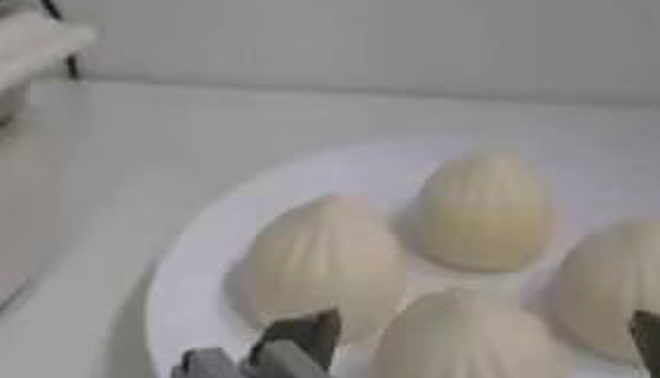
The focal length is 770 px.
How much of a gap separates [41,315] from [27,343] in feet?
0.069

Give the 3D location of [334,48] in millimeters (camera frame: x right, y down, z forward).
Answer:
(6, -117, 641)

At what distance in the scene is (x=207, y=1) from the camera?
642 mm

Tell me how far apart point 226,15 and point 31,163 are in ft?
0.923

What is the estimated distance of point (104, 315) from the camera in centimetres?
41.9

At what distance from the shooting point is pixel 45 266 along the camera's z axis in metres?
0.447

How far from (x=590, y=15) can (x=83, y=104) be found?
417mm

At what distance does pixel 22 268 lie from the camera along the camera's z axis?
401 millimetres

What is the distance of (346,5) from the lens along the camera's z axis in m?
0.623

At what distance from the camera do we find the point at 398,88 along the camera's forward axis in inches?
25.59

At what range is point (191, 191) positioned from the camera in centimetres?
52.7

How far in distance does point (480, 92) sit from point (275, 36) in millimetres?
177

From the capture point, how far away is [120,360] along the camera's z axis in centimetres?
38.6

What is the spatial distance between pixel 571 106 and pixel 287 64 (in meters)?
0.244

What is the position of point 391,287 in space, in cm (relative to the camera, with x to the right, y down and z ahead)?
(3.0, 4.6, 36.7)

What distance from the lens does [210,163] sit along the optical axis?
57.5 cm

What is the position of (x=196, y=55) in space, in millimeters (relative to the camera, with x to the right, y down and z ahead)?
(-110, -113, 667)
